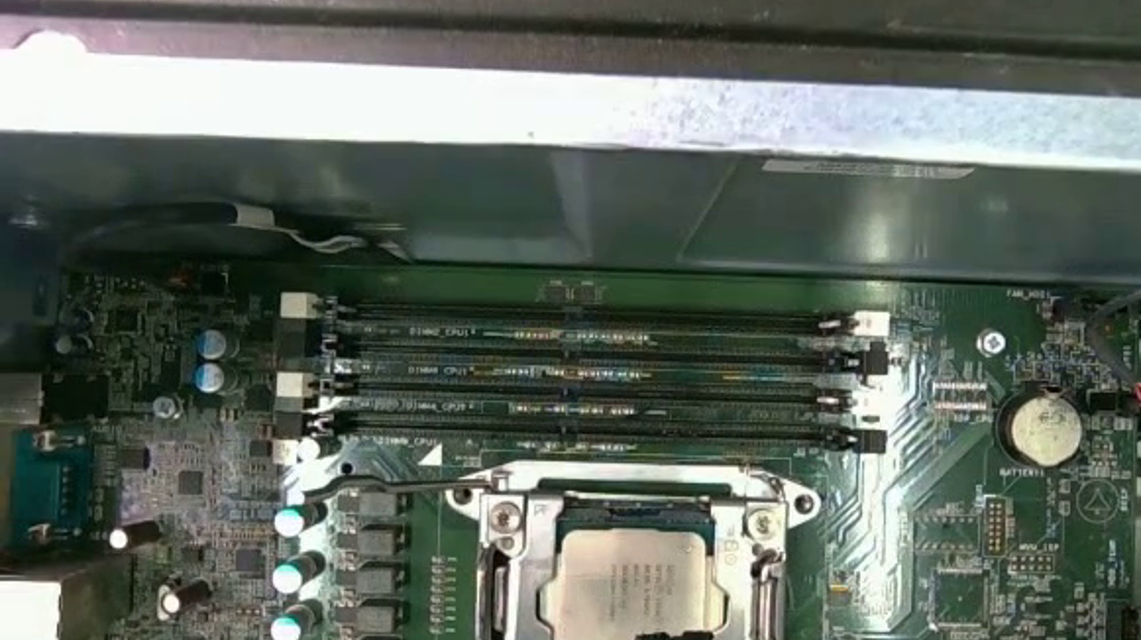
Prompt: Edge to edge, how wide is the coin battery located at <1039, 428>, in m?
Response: 0.023 m

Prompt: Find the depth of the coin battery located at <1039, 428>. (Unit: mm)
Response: 216 mm

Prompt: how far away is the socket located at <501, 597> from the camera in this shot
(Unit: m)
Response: 0.211 m

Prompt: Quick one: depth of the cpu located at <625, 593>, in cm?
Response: 21.0 cm

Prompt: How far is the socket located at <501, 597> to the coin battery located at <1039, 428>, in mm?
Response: 156 mm

